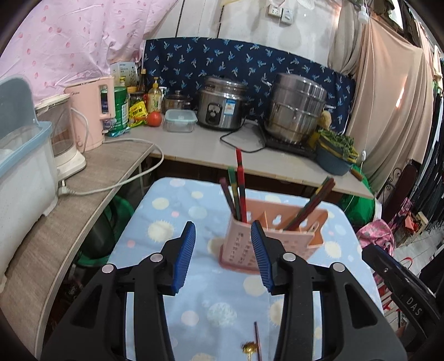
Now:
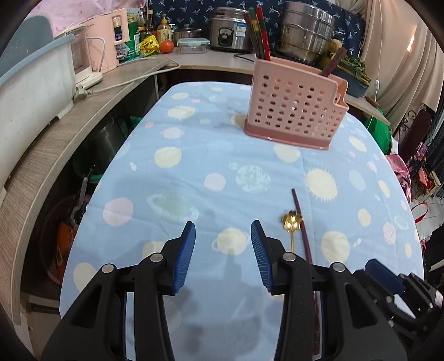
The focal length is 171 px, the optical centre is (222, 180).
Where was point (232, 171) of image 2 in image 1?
[204, 308]
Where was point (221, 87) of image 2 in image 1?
[202, 192]
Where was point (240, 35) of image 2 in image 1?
[228, 113]
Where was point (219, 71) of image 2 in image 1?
[202, 165]
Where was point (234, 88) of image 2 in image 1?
[215, 193]
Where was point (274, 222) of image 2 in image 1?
[235, 348]
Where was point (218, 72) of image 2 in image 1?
[201, 166]
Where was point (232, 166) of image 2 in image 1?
[205, 304]
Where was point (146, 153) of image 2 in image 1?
hidden
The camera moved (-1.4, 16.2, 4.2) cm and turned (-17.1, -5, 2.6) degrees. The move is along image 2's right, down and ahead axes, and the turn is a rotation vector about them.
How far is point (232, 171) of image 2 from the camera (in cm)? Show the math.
Match in image 1: (204, 308)
Lens distortion: too large to triangulate
Estimated depth ~ 25.5 cm
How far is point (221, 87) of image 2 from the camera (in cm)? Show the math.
Match in image 1: (202, 192)
Lens distortion: too large to triangulate
Estimated depth ~ 45.7 cm
